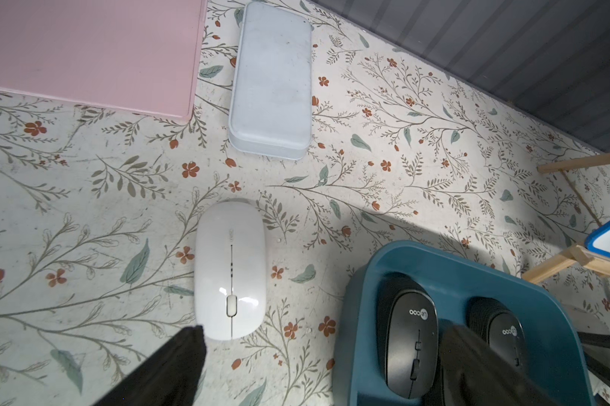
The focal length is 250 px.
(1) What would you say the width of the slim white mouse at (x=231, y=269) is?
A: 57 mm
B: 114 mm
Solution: A
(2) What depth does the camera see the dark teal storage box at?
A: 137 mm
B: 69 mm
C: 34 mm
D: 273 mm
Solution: D
